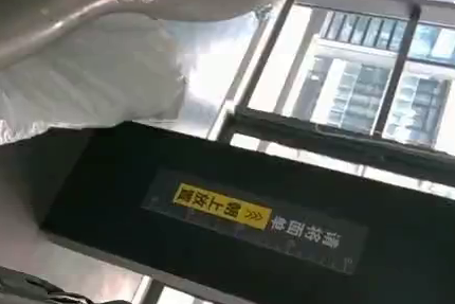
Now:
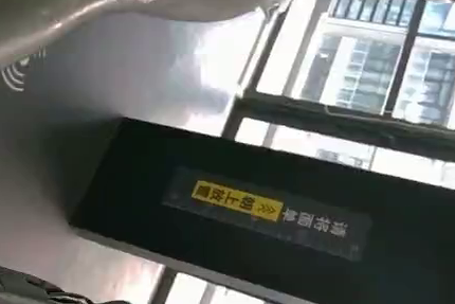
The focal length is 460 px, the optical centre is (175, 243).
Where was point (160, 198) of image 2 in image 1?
[139, 201]
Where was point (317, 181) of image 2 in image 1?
[310, 188]
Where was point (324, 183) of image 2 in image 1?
[317, 190]
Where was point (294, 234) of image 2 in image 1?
[283, 244]
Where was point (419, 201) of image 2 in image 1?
[418, 212]
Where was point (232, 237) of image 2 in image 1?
[216, 246]
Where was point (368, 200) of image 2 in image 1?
[364, 209]
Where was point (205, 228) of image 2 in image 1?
[188, 235]
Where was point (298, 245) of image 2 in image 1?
[288, 256]
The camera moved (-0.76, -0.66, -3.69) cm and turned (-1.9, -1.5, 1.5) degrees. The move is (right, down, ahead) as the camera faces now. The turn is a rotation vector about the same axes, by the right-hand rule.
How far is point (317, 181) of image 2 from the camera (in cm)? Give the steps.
Same point in image 1: (310, 188)
Lens distortion: small
Corrected for the turn = (310, 188) rotated by (1.9, 1.5, -1.5) degrees = (322, 168)
Shift in y = 168 - 181 = -13 px
Pixels from centre = 168 - 243 = -75 px
Depth = (focal length * move down - pixels from centre * move ahead) / shift = (460 * (-0.66) - (-75) * (-3.69)) / (-13) = (-303.6 - 276.75) / (-13) = -580.35 / (-13) = 44.6 cm
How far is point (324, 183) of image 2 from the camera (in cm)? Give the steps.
Same point in image 1: (317, 190)
Lens distortion: small
Corrected for the turn = (317, 190) rotated by (1.9, 1.5, -1.5) degrees = (329, 170)
Shift in y = 170 - 183 = -13 px
Pixels from centre = 170 - 243 = -73 px
Depth = (focal length * move down - pixels from centre * move ahead) / shift = (460 * (-0.66) - (-73) * (-3.69)) / (-13) = (-303.6 - 269.37) / (-13) = -572.97 / (-13) = 44.1 cm
